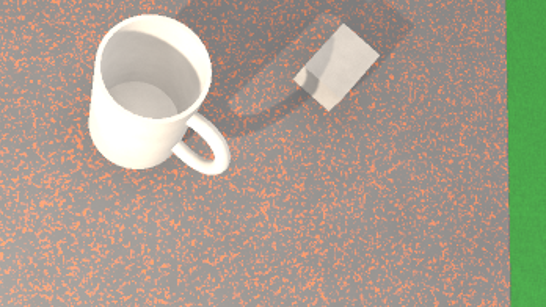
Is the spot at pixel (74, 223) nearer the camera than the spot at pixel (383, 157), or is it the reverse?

The spot at pixel (74, 223)

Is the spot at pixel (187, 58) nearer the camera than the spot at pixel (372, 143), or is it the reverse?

The spot at pixel (187, 58)

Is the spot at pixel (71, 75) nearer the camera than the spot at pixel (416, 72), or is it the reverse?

The spot at pixel (71, 75)

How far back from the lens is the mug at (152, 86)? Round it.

50 centimetres

